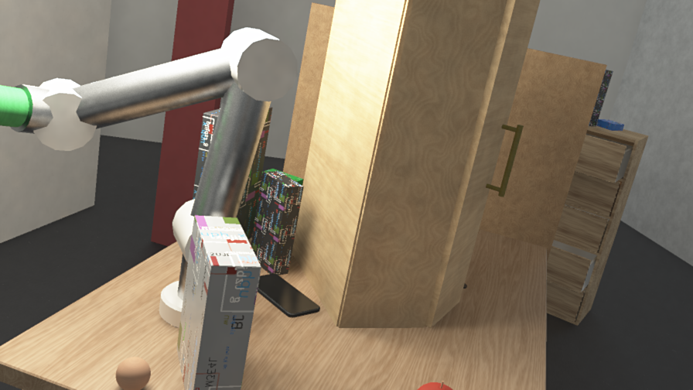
Using depth, how far is the phone at x=285, y=296 from the ball at x=133, y=374 in cm?
Answer:
Best guess: 37.2 cm.
Tell which is farther away: the ball at x=133, y=374 or the phone at x=285, y=296.
Answer:
The phone, by depth.
How far into the scene is the box at x=217, y=305, counting from the camera in cm?
Answer:
It's 79.8 cm away.
Which one's nearer, point x=268, y=203 or point x=175, y=314?
Answer:
Looks like point x=175, y=314.
Is the camera more than 52 cm away from point x=250, y=345?
Answer:
yes
